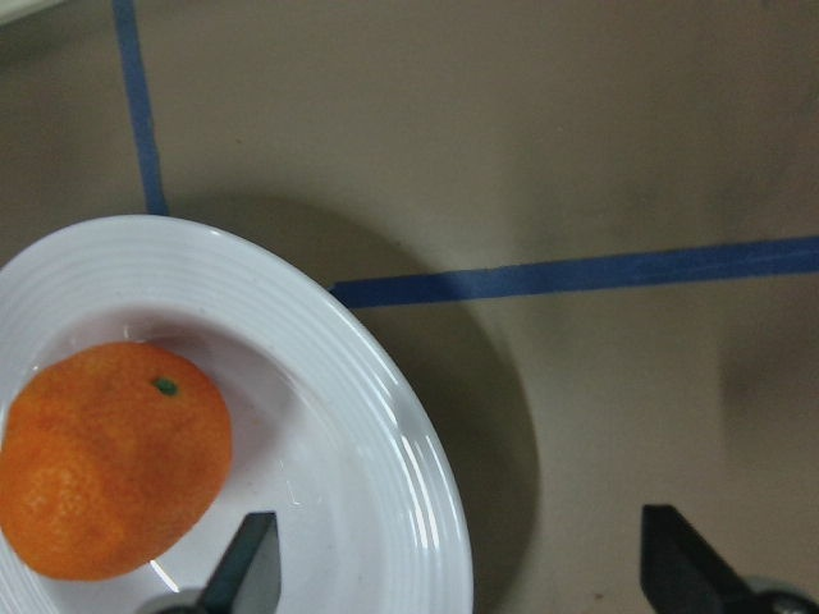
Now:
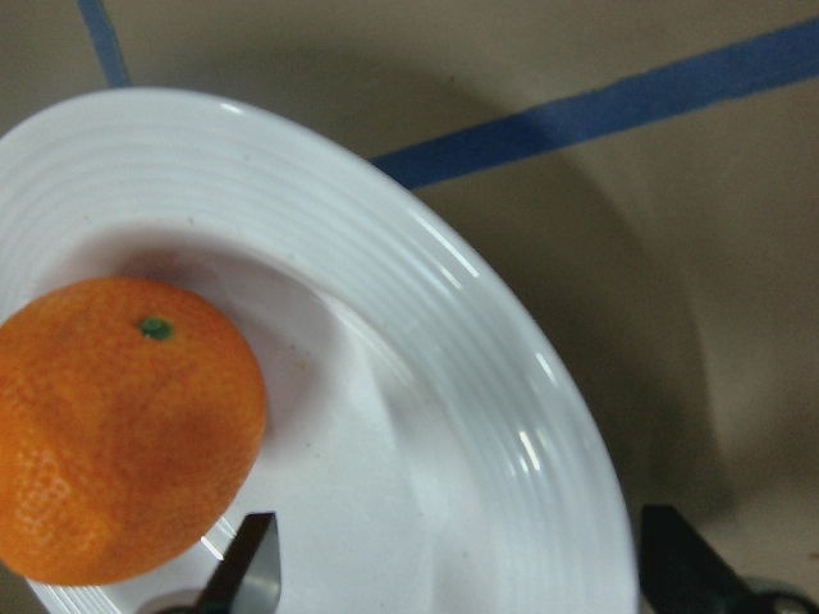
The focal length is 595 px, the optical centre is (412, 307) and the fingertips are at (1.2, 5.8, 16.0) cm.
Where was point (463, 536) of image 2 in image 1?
[360, 565]
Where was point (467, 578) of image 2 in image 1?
[359, 598]
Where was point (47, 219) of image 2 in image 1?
[84, 289]
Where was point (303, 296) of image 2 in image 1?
[273, 374]
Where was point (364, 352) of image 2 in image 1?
[308, 418]
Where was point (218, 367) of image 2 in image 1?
[210, 419]
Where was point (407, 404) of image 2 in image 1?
[333, 461]
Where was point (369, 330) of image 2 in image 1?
[316, 404]
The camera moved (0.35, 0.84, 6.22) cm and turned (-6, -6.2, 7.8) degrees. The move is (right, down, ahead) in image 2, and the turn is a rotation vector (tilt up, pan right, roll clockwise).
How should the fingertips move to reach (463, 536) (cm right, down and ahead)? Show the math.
In image 1: (360, 565)
Lens distortion: small
With the camera's turn undone = (360, 565) rotated by (6, 6.2, -7.8) degrees = (455, 494)
Shift in y = 494 − 536 = -42 px
Pixels from centre = 494 − 307 = 187 px
Depth = (focal length × move down − pixels from centre × move ahead) ÷ shift = (595 × 0.84 − 187 × 6.22) ÷ (-42) = (499.8 − 1163.14) ÷ (-42) = -663.34 ÷ (-42) = 15.8 cm
Right of the camera = (x − centre x) × depth ÷ focal length = (463 − 412) × 15.8 ÷ 595 = 1.4 cm
Down from the camera = (y − centre y) × depth ÷ focal length = (536 − 307) × 15.8 ÷ 595 = 6.1 cm
Offset = (right, down, depth) − fingertips = (1.4, 6.1, 15.8) − (1.2, 5.8, 16.0) = (0.2, 0.3, -0.2) cm
Is that point where the fingertips would close? yes
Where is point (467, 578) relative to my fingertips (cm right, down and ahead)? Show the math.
In image 1: (359, 598)
Lens distortion: small
With the camera's turn undone = (359, 598) rotated by (6, 6.2, -7.8) degrees = (458, 524)
Shift in y = 524 − 578 = -54 px
Pixels from centre = 524 − 307 = 217 px
Depth = (focal length × move down − pixels from centre × move ahead) ÷ shift = (595 × 0.84 − 217 × 6.22) ÷ (-54) = (499.8 − 1349.74) ÷ (-54) = -849.94 ÷ (-54) = 15.7 cm
Right of the camera = (x − centre x) × depth ÷ focal length = (467 − 412) × 15.7 ÷ 595 = 1.5 cm
Down from the camera = (y − centre y) × depth ÷ focal length = (578 − 307) × 15.7 ÷ 595 = 7.2 cm
Offset = (right, down, depth) − fingertips = (1.5, 7.2, 15.7) − (1.2, 5.8, 16.0) = (0.3, 1.4, -0.3) cm
Is that point where the fingertips would close? maybe
